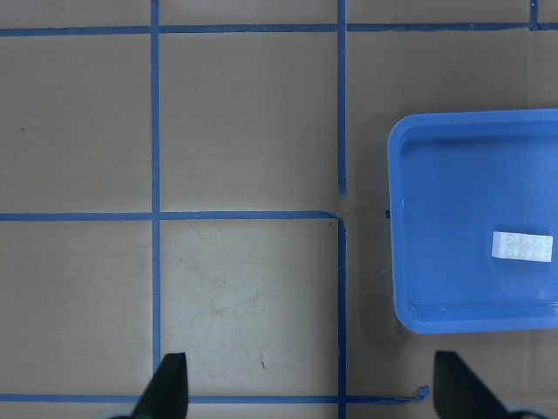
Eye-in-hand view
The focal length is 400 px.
Question: How far are the gripper fingertips from the blue tray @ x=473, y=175?
(A) 76.2 centimetres (B) 25.0 centimetres (C) 43.7 centimetres
Answer: (C)

